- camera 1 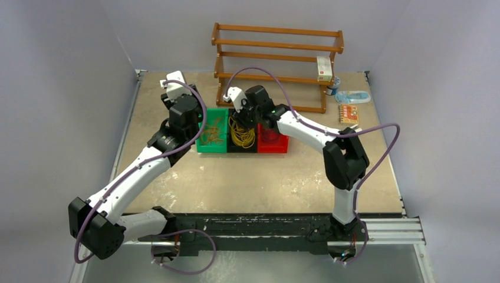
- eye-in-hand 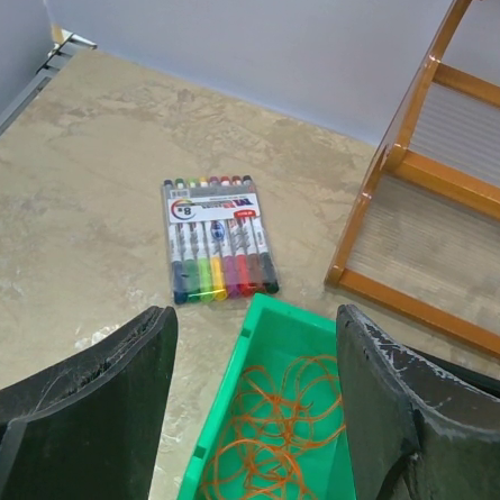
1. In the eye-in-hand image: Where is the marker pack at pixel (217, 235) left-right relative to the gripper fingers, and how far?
left 2.2 inches
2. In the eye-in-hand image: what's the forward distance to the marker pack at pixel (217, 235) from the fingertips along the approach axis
9.6 inches
